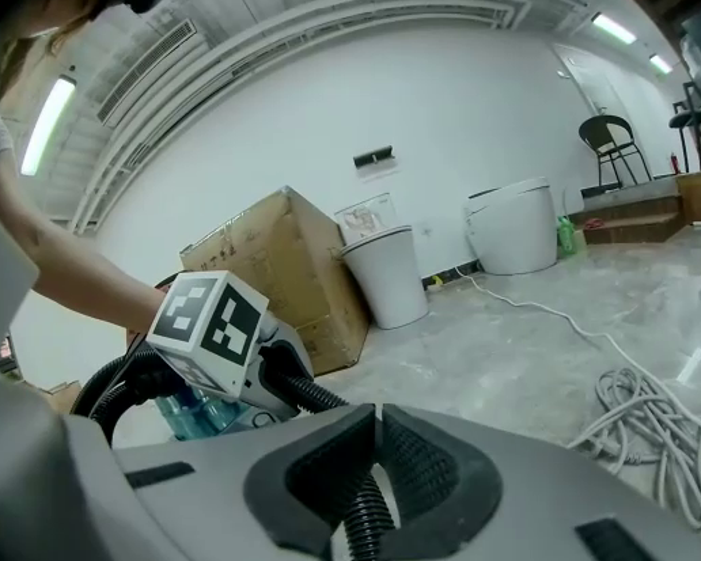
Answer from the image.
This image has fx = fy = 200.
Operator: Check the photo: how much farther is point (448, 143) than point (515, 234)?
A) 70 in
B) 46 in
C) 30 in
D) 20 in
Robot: D)
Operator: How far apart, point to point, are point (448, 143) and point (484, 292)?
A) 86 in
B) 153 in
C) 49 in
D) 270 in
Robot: C)
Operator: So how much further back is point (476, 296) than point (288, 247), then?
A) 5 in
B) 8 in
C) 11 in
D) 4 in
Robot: B)
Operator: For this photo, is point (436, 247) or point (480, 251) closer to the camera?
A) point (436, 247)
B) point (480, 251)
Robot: B)
